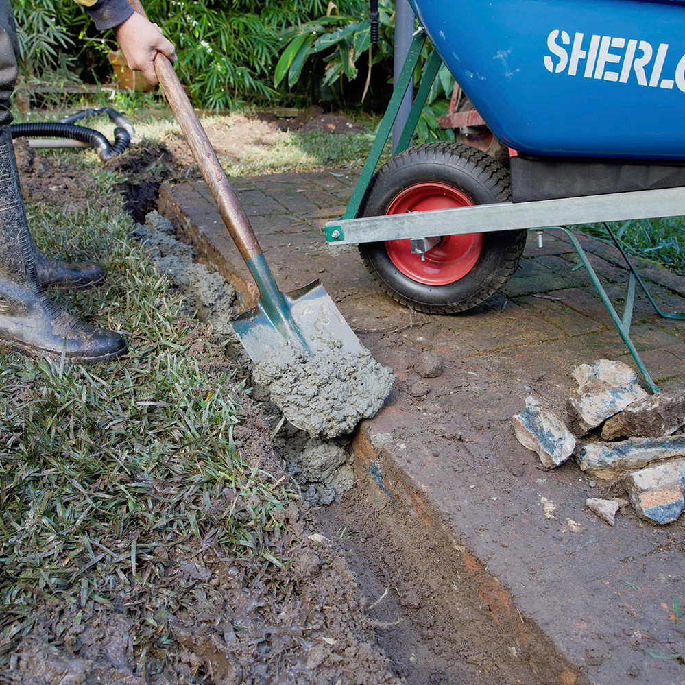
In the actual world, the rubble rock at pixel (601, 393) is how far from the muddy boot at pixel (66, 272), in feet?
~4.1 feet.
I'm trying to tell which is farther from the camera, the muddy boot at pixel (66, 272) or the black corrugated hose.
The black corrugated hose.
What's the straight distance from point (407, 555) over to the green metal frame at pixel (389, 122), in feet?
~3.2 feet.
Check if the terracotta pot is closer to camera than the green metal frame at pixel (389, 122).
No.
how far away is the black corrugated hose at pixel (81, 131) from the terracotta pot at pixel (127, 74)
Give it in feet.
~3.8 feet.
distance camera point (386, 546)
Give it in feet.
~5.8 feet.
